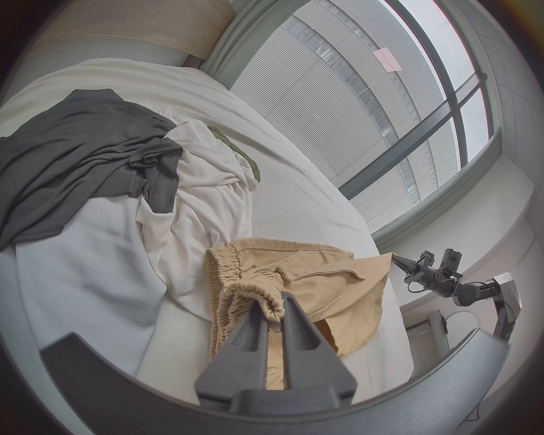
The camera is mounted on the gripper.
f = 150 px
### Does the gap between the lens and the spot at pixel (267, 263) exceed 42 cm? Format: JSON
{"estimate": false}

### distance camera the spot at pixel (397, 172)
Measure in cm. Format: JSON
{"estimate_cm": 107.8}

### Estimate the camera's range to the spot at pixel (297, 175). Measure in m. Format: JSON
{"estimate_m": 0.537}

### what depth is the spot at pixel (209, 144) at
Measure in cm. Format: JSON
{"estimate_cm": 18.0}

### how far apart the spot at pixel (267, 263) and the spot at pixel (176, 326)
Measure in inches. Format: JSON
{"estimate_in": 5.1}

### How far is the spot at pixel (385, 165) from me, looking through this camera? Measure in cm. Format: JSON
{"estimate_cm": 105.7}

